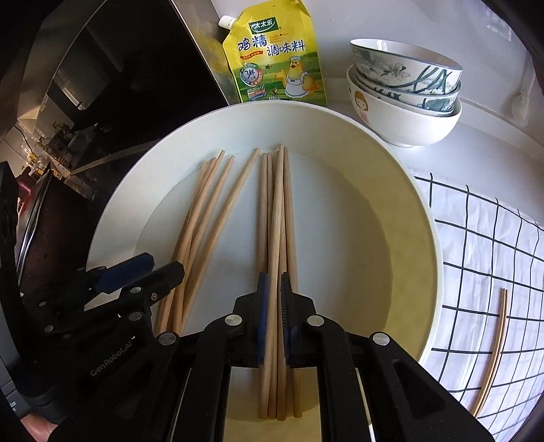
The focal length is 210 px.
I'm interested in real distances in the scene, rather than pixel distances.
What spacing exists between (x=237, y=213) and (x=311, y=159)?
87 millimetres

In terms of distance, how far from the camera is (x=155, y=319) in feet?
0.540

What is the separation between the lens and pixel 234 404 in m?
0.124

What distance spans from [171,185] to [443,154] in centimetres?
34.2

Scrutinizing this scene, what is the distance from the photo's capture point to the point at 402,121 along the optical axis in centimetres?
14.5

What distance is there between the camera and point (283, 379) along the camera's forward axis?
0.392ft

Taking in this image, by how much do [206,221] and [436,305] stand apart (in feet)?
0.620

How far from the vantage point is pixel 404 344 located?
3.38 inches

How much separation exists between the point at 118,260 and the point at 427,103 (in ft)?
1.133

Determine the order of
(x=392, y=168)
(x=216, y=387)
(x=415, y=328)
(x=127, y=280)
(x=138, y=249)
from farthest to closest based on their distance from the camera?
1. (x=138, y=249)
2. (x=127, y=280)
3. (x=392, y=168)
4. (x=415, y=328)
5. (x=216, y=387)

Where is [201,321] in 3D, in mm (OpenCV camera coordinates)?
(-61, 76, 157)

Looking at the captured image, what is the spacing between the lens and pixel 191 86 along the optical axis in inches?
8.34

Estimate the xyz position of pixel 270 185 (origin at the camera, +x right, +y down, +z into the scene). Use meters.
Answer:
(-0.003, -0.042, 0.187)

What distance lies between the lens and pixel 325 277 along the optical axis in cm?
14.8

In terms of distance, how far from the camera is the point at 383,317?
126 millimetres

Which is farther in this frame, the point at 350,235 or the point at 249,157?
the point at 249,157

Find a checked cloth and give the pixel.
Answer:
[482, 245]
